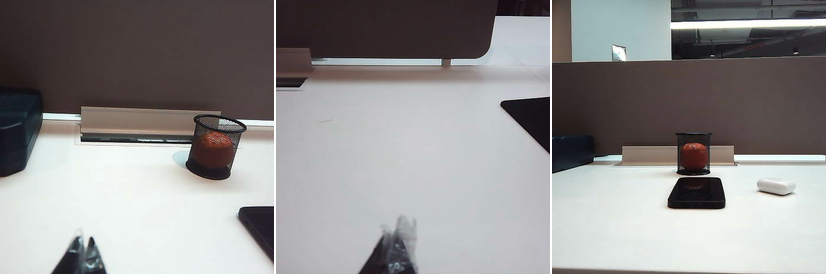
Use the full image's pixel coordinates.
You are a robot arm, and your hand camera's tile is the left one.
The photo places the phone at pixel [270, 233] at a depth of 34.8 cm.
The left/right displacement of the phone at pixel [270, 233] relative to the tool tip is 21.8 cm to the right.
